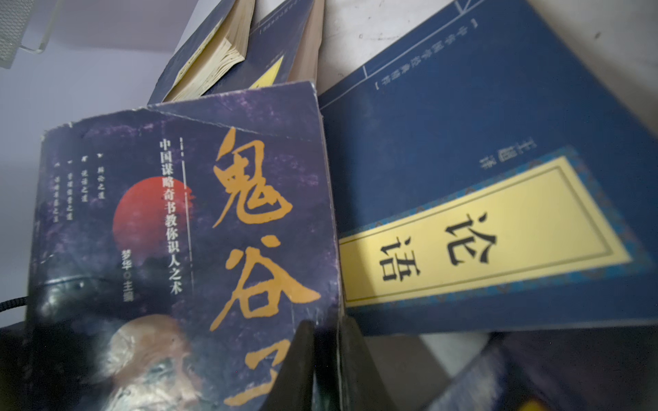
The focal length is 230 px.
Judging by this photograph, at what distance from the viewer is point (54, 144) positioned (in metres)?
0.123

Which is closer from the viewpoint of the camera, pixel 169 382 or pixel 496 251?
pixel 496 251

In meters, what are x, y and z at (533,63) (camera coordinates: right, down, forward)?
(0.073, -0.044, 0.080)

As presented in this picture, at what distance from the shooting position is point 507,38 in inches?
3.52

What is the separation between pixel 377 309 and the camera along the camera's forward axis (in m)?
0.091

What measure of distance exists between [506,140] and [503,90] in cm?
2.0

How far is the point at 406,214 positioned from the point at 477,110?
45mm

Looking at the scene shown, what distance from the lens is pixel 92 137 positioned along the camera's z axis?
122 mm

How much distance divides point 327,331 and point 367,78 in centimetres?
12.0

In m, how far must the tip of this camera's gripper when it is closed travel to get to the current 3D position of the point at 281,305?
0.020

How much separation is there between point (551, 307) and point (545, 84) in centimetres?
6.5

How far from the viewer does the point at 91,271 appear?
108 mm

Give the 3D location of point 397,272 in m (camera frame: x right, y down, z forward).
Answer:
(0.028, 0.027, 0.090)

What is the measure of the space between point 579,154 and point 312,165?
0.299 feet

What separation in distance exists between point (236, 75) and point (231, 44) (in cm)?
2.4

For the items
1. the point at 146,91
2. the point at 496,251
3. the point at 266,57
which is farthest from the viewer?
the point at 146,91

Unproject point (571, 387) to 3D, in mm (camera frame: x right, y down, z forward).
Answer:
(67, 48, 62)

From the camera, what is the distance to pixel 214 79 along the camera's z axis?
8.80 inches

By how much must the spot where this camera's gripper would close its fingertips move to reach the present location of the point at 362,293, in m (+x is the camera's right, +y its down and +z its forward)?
(0.017, -0.014, 0.002)

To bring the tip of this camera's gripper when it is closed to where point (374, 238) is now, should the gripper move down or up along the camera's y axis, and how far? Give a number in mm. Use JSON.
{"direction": "up", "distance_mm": 35}

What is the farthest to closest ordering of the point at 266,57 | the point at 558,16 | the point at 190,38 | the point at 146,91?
1. the point at 146,91
2. the point at 190,38
3. the point at 266,57
4. the point at 558,16

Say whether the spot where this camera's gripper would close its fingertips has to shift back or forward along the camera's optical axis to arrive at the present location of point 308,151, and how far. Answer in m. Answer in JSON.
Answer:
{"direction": "forward", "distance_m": 0.019}

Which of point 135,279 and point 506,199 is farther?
point 135,279

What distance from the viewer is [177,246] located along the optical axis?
11.1cm

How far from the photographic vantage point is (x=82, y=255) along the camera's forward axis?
4.30 inches

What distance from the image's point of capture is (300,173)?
11.1 centimetres

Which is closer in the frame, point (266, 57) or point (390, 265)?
point (390, 265)
